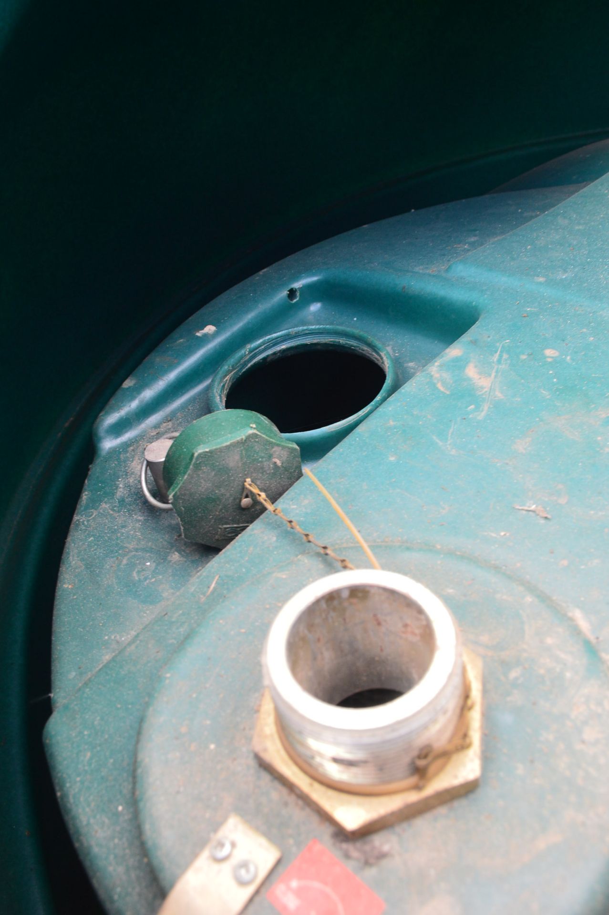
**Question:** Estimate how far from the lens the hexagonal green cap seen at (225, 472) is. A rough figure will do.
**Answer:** 0.46 m

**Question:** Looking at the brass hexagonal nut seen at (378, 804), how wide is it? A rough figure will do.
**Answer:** 0.07 m

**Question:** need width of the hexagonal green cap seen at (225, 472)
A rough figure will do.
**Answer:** 0.07 m

